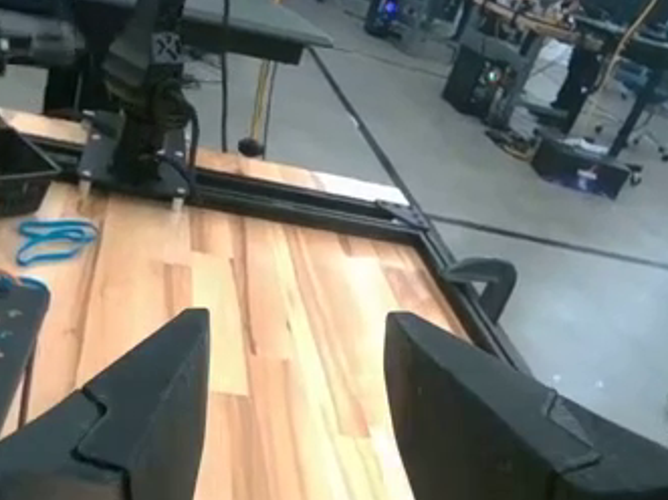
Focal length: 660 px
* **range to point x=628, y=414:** 235.1 cm
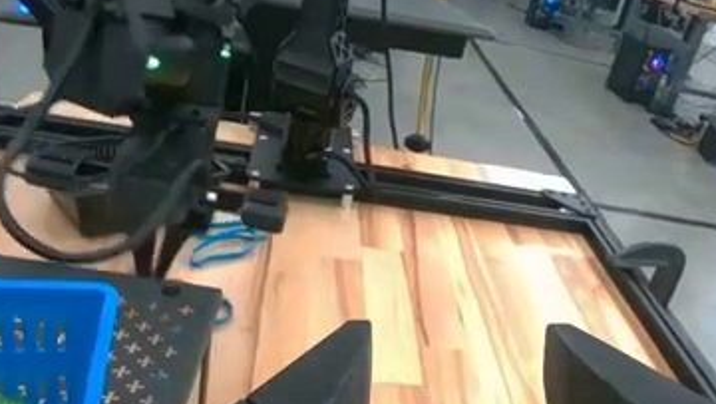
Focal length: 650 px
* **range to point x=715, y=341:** 223.0 cm
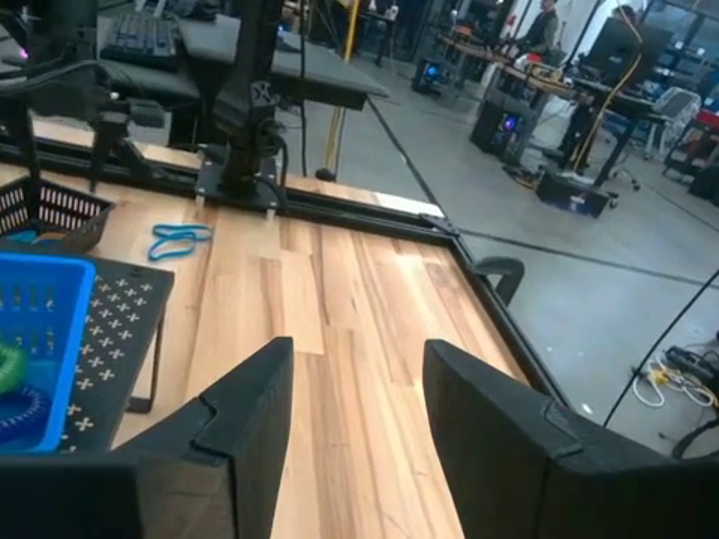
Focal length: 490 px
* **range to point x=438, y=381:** 9.6 cm
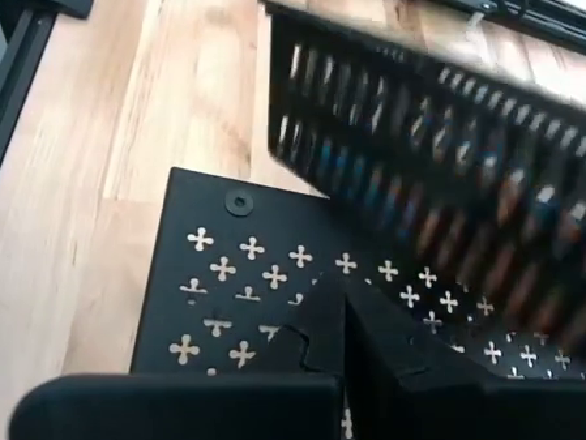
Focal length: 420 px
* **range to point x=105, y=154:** 27.8 cm
